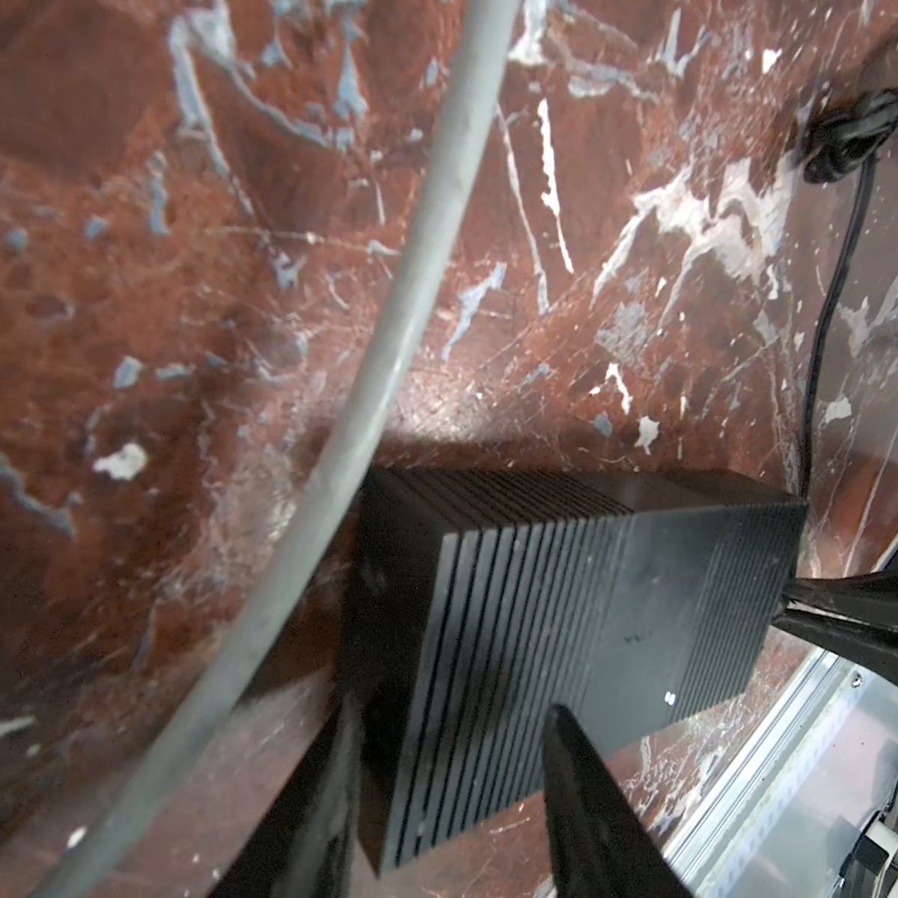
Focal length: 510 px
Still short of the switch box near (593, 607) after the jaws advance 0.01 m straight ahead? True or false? true
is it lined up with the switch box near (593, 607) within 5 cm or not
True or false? true
